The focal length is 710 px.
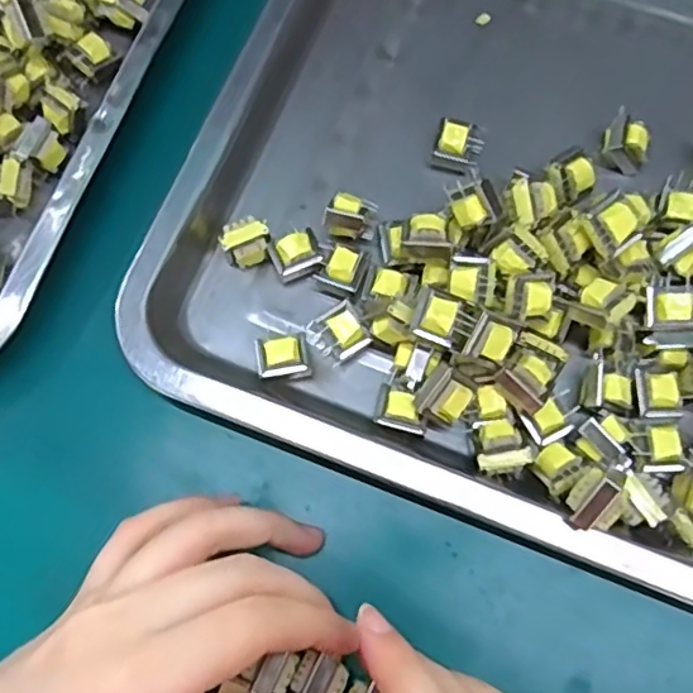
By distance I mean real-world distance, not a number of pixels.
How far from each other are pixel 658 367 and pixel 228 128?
200 millimetres

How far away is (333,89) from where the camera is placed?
12.56 inches

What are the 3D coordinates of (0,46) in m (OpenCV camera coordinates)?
(-0.146, -0.127, 0.300)

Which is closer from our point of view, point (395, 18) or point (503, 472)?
point (503, 472)

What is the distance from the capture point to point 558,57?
1.072 feet

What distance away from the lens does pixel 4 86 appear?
297 mm

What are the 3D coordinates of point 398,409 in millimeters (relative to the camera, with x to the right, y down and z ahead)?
(20, 23, 267)

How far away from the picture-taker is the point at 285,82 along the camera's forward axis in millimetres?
315

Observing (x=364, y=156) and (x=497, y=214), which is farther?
(x=364, y=156)

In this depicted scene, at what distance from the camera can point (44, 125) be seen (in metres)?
0.298

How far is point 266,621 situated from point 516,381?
118mm

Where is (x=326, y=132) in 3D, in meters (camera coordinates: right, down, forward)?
(-0.009, -0.094, 0.312)

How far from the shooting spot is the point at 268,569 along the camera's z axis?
0.226m

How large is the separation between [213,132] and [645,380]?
20.0cm

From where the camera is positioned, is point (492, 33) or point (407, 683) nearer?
point (407, 683)

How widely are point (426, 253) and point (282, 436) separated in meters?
0.090

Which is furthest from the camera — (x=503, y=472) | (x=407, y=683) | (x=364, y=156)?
(x=364, y=156)

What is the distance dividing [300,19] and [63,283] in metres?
0.159

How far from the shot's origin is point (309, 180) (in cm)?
30.9

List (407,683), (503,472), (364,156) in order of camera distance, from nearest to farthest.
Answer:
(407,683) → (503,472) → (364,156)

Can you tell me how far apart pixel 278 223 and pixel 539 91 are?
134 mm

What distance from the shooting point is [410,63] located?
1.072 ft

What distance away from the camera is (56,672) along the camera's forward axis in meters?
0.190
